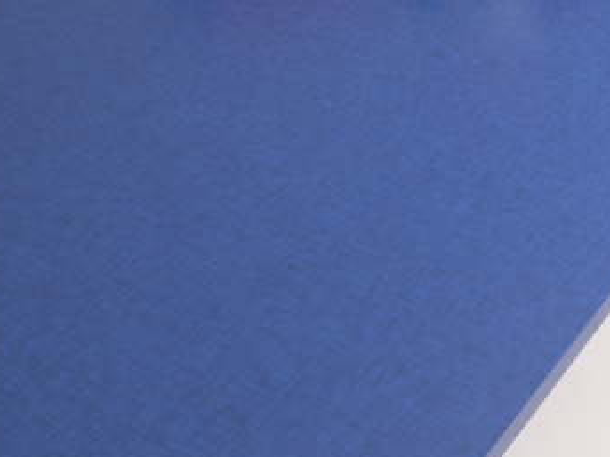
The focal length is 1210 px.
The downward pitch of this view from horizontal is 40°.
